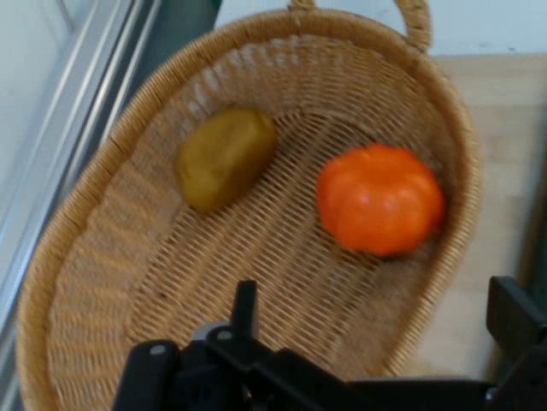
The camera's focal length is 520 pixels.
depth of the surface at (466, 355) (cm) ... 34.6
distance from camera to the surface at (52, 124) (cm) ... 55.8
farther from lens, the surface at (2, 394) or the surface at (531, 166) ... surface at (2, 394)
